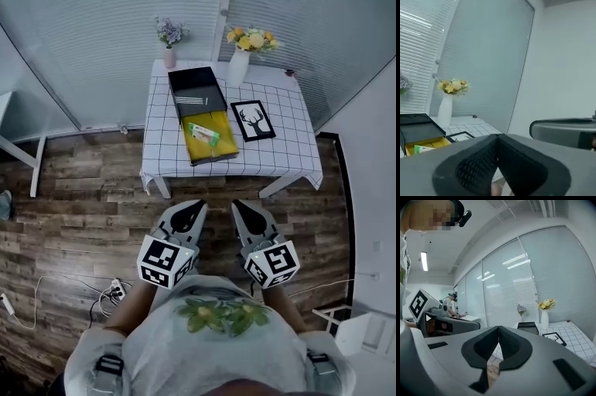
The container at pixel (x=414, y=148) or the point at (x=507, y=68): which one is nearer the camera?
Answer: The container at pixel (x=414, y=148).
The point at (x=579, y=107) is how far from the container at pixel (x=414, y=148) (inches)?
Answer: 57.1 in.
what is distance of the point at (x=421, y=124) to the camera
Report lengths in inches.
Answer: 21.8 in.
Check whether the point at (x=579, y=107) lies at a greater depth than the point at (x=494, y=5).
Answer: Yes.
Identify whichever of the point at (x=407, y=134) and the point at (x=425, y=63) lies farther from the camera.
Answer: The point at (x=425, y=63).
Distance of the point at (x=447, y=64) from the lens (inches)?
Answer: 32.8 in.
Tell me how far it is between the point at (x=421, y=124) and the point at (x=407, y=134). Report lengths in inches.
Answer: 5.1 in.
